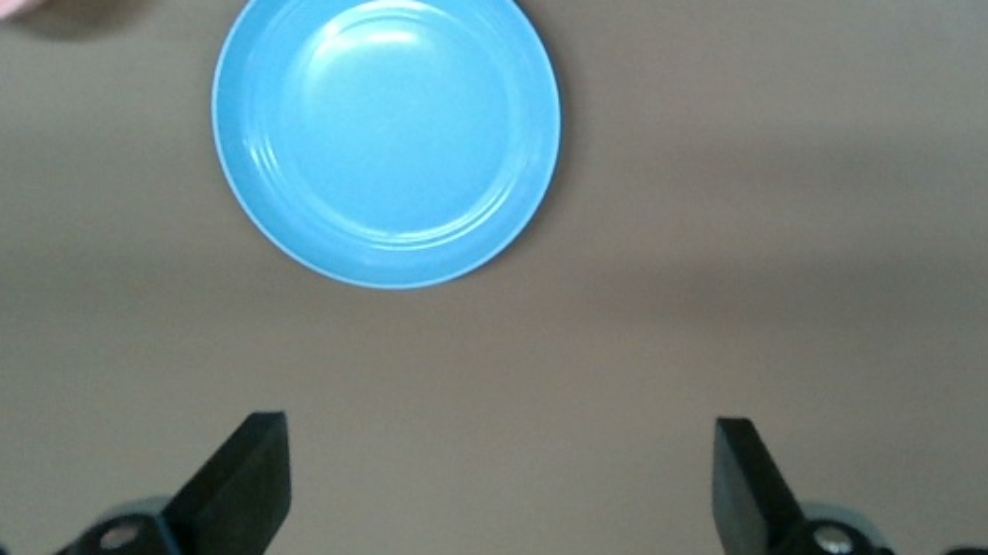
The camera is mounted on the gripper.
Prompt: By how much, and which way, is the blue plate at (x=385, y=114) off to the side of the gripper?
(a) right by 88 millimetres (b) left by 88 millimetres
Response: b

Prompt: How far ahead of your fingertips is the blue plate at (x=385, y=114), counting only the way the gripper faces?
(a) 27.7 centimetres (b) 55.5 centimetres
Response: a

